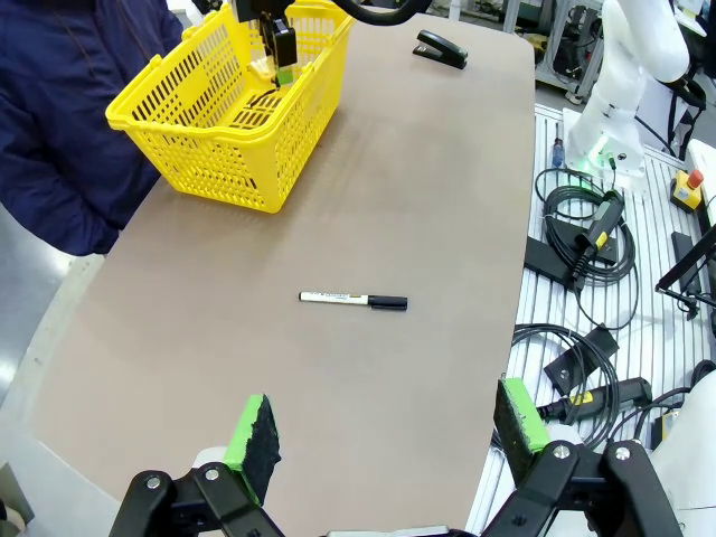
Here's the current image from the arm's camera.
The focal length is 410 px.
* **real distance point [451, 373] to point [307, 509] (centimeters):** 23.1
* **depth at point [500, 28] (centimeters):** 235.9
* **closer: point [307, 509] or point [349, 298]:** point [307, 509]
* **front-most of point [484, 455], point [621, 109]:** point [484, 455]
